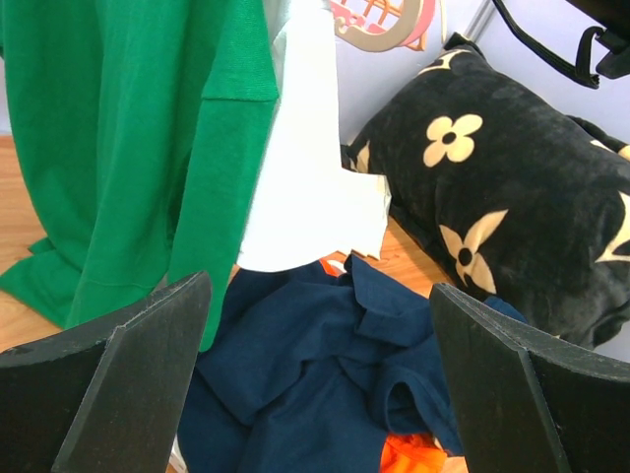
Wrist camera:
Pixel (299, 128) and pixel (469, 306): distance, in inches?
5.3 inches.

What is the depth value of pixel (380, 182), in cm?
81.1 centimetres.

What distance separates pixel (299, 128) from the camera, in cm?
20.6 centimetres.

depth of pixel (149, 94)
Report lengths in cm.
20.9 centimetres.

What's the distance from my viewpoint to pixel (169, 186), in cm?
24.2 centimetres.

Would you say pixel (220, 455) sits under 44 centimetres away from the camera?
Yes.

